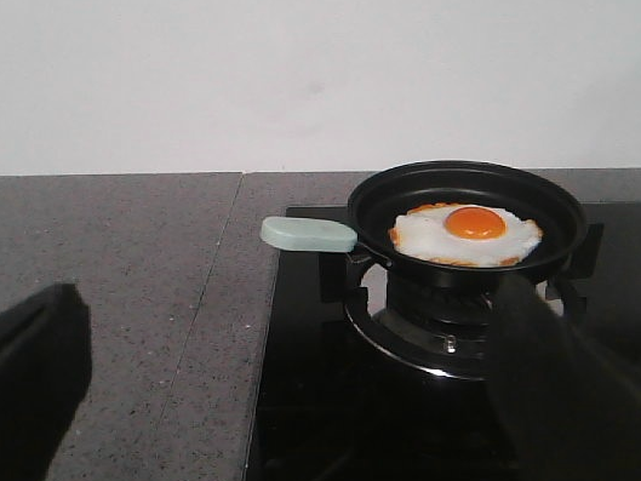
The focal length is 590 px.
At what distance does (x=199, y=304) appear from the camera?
0.497 metres

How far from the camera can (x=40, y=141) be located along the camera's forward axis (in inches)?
27.86

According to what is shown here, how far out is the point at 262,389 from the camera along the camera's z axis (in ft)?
1.330

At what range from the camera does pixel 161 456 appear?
36.6 centimetres

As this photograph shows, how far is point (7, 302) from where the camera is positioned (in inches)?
19.87

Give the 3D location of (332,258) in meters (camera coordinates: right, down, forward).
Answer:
(0.009, 0.013, 0.435)

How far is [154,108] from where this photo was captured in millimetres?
684

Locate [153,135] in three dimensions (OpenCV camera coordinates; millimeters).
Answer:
(-201, -126, 702)

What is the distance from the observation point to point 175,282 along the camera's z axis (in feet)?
1.724

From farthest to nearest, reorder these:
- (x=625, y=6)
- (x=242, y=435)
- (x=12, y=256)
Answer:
1. (x=625, y=6)
2. (x=12, y=256)
3. (x=242, y=435)

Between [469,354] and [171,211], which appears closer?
[469,354]

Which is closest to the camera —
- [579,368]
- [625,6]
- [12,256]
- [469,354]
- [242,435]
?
[579,368]

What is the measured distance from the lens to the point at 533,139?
27.47 inches

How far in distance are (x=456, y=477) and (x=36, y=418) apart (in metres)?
0.300

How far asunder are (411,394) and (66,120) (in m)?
0.525

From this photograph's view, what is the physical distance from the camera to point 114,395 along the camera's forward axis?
41.0 centimetres

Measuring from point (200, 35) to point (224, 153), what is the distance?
0.142 meters

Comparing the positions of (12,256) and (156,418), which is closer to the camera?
(156,418)

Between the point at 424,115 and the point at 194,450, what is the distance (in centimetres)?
46.0

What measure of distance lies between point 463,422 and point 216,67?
463 mm

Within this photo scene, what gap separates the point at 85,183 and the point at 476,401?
52.9 cm

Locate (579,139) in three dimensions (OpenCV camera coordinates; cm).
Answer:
(30.1, -11.8, 69.7)

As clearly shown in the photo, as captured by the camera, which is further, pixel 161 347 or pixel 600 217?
pixel 600 217
